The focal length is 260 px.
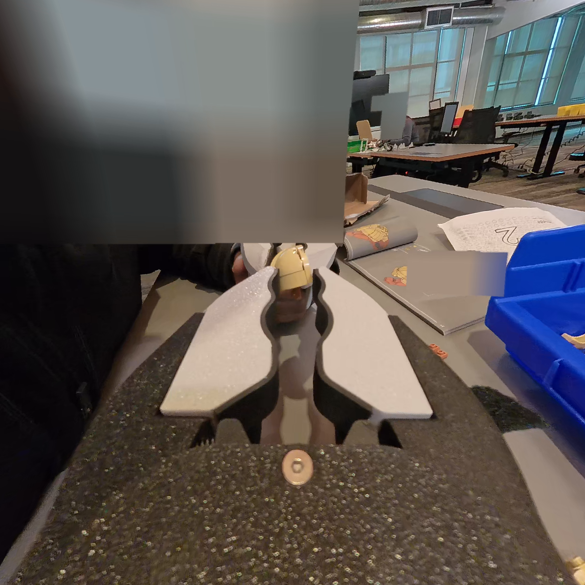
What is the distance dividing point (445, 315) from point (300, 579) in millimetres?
279

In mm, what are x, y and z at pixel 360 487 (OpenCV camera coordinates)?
(13, 35, 47)

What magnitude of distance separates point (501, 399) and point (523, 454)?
38 millimetres

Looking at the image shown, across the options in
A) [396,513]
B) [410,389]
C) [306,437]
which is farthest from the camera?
[306,437]

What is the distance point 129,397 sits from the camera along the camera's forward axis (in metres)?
0.067

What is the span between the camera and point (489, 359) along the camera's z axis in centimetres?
21.7

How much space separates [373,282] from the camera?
34.2cm

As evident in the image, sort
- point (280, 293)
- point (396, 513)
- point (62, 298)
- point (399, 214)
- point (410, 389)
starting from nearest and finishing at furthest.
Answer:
point (396, 513), point (410, 389), point (280, 293), point (62, 298), point (399, 214)

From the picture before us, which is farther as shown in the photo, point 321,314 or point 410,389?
point 321,314

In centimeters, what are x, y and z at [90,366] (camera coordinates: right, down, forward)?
(-17.6, 6.4, 23.1)

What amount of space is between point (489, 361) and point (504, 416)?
0.052m

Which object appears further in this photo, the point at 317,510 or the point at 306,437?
the point at 306,437

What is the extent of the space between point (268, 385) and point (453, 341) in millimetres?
233

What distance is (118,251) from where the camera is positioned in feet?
0.944

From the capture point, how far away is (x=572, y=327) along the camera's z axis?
0.689ft

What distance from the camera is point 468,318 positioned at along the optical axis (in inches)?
10.22

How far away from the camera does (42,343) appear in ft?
0.608

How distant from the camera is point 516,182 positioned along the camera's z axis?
3694 millimetres

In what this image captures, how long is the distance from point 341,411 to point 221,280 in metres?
0.307

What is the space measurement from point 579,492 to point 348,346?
0.175 metres

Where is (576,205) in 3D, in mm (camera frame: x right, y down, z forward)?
(2995, -918, 2656)

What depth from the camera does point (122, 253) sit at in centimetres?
29.7

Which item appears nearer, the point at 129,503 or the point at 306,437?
the point at 129,503
